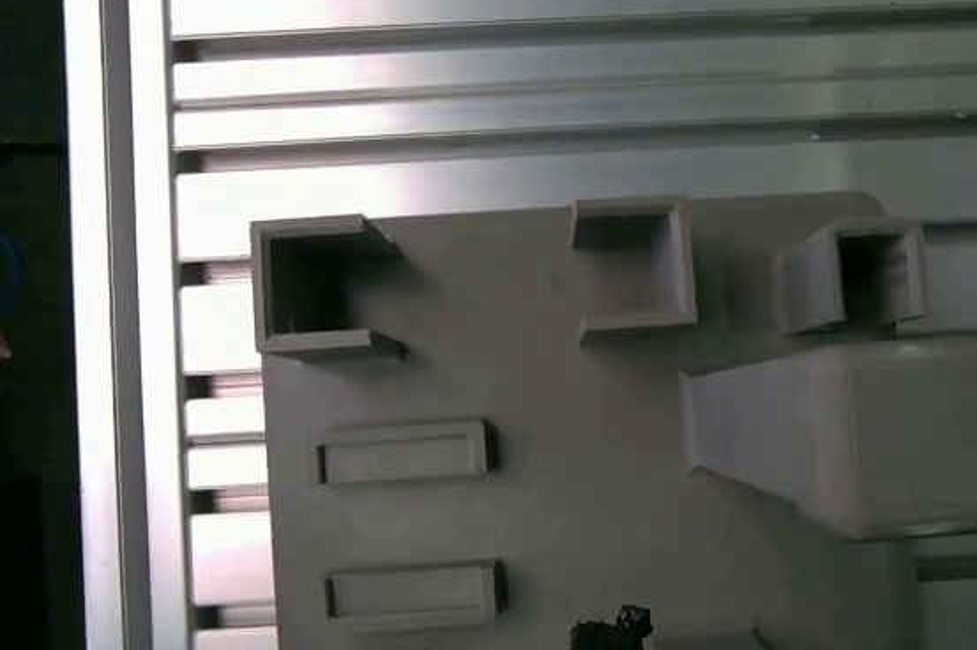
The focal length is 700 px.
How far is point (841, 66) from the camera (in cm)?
25.0
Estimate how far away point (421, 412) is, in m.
0.24
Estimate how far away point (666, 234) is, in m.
0.21
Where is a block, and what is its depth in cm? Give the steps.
Location: (880, 438)
Opposite edges: (841, 344), (856, 540)
Apparent span = √((856 - 841)² + (540 - 344)²) = 197 px
Actual span ≈ 2.8 cm
Depth = focal length · actual span / apparent span = 700 · 2.8 / 197 = 9.9 cm
